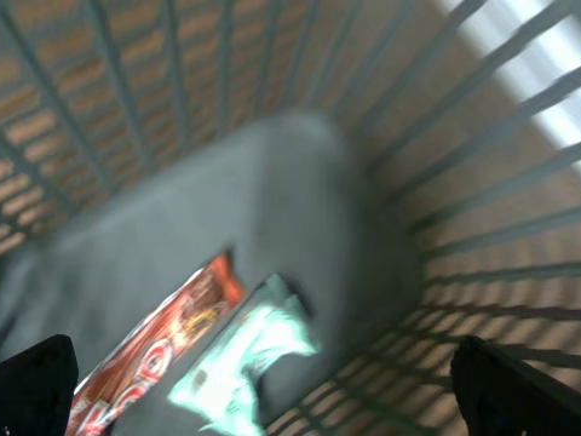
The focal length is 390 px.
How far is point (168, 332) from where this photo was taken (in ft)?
0.99

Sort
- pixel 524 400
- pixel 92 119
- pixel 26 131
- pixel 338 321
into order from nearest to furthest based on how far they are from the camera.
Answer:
pixel 524 400, pixel 26 131, pixel 92 119, pixel 338 321

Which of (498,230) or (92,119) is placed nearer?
(92,119)

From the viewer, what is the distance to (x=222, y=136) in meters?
0.36

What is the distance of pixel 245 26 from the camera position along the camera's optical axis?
0.798ft

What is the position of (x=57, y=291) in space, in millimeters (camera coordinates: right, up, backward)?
(-196, -62, -316)

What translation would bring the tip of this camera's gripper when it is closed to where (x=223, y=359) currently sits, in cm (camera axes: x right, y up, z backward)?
(-4.4, -7.4, -20.3)

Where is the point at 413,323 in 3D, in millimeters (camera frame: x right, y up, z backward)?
(103, -90, -339)

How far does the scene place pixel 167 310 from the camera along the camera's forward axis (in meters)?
0.31

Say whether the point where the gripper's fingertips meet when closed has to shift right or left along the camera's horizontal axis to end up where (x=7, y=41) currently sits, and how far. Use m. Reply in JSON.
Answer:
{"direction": "left", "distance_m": 0.112}

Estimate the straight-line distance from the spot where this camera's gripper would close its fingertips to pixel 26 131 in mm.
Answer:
197

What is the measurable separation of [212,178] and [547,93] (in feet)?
0.85

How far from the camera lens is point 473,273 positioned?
324 millimetres

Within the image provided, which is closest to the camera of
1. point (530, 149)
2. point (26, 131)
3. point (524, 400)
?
point (524, 400)

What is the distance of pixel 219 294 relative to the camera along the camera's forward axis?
0.32 m

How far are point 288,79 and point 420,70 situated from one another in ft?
0.36

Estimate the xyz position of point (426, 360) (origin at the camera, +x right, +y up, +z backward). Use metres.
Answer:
(0.095, -0.099, -0.281)

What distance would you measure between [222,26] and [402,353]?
0.867 feet

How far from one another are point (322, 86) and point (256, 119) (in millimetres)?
68

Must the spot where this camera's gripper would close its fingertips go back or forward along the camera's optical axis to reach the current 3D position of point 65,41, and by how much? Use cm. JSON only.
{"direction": "forward", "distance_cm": 8.0}

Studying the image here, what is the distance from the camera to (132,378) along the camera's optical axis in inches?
11.36

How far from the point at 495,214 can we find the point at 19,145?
317 millimetres

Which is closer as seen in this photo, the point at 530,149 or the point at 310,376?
the point at 530,149

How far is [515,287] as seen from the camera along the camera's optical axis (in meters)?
0.28

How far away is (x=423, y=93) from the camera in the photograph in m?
0.30

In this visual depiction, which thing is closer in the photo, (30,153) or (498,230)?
(30,153)

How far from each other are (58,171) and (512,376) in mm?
274
